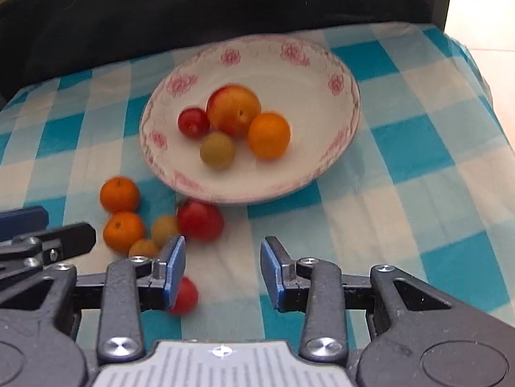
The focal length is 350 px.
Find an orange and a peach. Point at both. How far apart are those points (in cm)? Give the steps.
Orange: at (268, 136), depth ≈ 25.1 cm
Peach: at (232, 107), depth ≈ 26.5 cm
Offset across the image ≈ 3.5 cm
Depth offset = 26.5 - 25.1 = 1.4 cm
Straight-line distance = √(offset across the image² + depth offset²) = √(3.5² + 1.4²) = 3.8 cm
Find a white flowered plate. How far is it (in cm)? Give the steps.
Position in the image: (297, 79)
Edges: (142, 148), (358, 91)
Apparent size = √((358 - 142)² + (148 - 91)²) = 223 px
True size ≈ 17.8 cm
Distance = focal length × true size / apparent size = 350 × 17.8 / 223 = 27.9 cm
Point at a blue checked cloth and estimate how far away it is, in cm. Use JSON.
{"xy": [429, 193], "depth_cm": 22.0}
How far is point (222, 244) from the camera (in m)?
0.247
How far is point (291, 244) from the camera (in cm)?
23.3
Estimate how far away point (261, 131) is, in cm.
25.2
